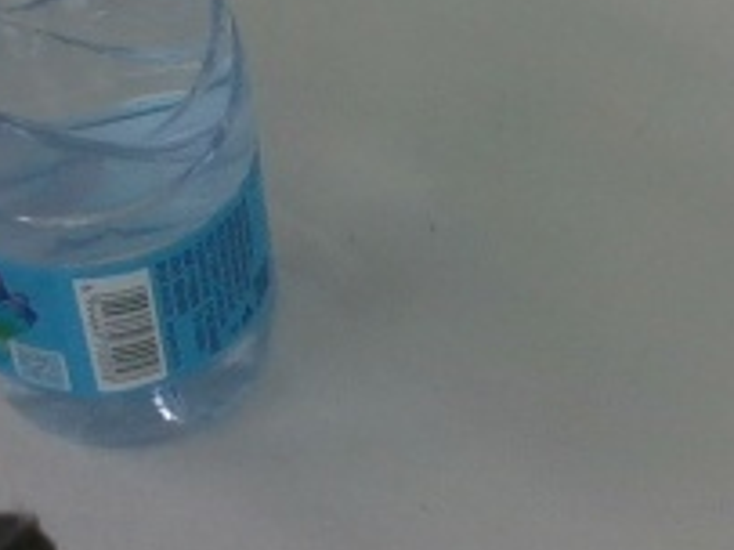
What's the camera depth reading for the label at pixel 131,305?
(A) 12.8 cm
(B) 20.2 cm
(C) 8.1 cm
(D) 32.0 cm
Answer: D
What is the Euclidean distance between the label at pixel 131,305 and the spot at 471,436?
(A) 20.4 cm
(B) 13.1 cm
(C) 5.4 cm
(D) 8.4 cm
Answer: D
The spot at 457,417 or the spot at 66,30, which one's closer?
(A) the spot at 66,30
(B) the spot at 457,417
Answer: A
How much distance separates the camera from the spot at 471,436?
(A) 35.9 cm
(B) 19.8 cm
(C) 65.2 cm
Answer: A
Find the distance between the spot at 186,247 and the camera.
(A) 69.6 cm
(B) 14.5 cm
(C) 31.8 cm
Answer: C
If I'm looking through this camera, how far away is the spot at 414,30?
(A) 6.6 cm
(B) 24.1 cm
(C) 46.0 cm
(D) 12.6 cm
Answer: C
